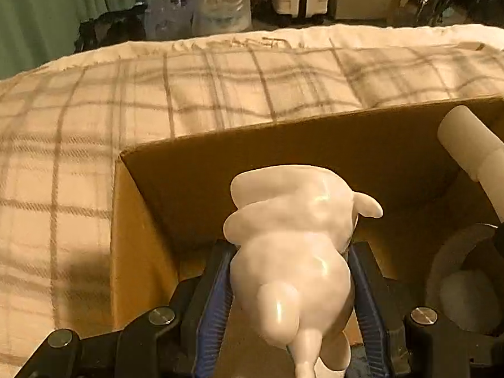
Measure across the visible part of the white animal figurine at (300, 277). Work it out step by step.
True size ~ 3.7 cm
Endpoints: (231, 263), (352, 289)
Size in pixels = sqrt((352 - 231)**2 + (289 - 263)**2) = 124 px
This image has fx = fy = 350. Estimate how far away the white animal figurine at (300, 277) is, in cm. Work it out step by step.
Distance = focal length * true size / size in pixels = 350 * 3.7 / 124 = 10.4 cm
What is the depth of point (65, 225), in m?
0.18
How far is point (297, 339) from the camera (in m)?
0.08
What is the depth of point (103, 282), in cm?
17.7
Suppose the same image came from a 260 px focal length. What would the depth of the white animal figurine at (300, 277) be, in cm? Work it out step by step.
Distance = focal length * true size / size in pixels = 260 * 3.7 / 124 = 7.8 cm
